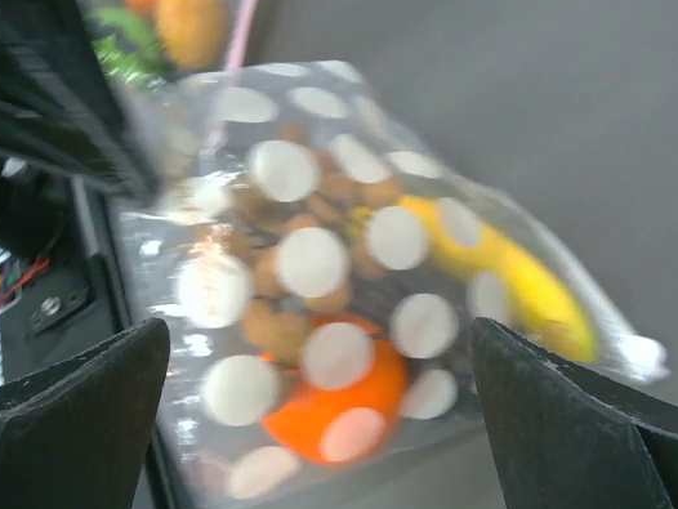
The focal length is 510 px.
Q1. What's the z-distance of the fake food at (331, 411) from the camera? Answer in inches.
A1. 8.0 in

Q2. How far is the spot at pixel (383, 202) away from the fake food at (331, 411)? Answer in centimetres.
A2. 9.2 cm

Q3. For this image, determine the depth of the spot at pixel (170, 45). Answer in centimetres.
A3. 45.1 cm

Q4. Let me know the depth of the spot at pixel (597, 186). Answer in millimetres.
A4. 316 mm

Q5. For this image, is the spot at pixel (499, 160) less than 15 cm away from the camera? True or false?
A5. False

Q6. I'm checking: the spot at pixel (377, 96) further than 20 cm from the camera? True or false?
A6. True

